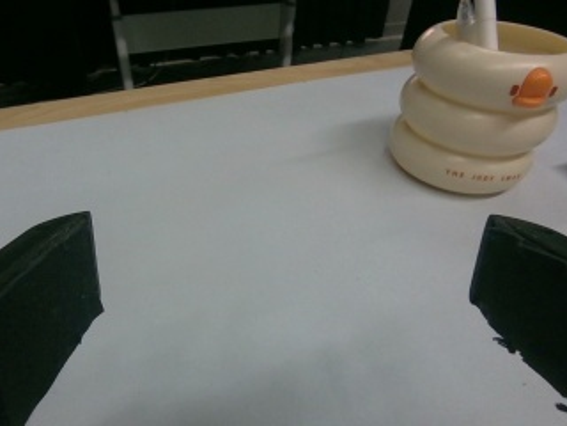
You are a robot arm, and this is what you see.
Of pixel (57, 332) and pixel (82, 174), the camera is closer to pixel (57, 332).
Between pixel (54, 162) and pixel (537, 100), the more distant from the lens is pixel (54, 162).
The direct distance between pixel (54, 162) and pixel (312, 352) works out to 243 mm.
